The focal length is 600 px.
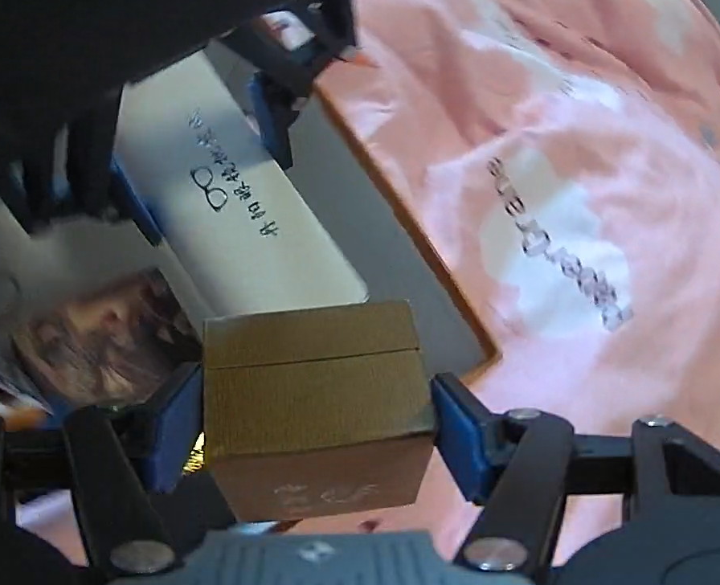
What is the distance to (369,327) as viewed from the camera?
13.9 cm

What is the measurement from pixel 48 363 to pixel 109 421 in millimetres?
195

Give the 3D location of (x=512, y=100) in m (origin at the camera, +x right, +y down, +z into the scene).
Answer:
(0.138, -0.169, 0.508)

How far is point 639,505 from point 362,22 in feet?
1.474

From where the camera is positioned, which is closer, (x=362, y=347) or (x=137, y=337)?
(x=362, y=347)

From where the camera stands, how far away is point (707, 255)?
45.2 centimetres

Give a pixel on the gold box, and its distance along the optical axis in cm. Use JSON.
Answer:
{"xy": [315, 390], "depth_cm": 13.0}

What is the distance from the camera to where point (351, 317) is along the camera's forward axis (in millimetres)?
141

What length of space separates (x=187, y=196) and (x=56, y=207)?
5.8 cm

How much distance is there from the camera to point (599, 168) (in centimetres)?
47.6

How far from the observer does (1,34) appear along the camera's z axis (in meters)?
0.078

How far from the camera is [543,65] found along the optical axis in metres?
0.554

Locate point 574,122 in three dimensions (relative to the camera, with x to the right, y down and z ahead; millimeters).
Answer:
(188, -144, 486)

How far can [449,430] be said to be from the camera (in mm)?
118

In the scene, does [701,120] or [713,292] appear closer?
[713,292]

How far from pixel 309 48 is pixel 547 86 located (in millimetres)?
370

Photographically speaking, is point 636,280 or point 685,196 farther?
point 685,196

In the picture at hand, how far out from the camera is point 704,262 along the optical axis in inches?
17.62
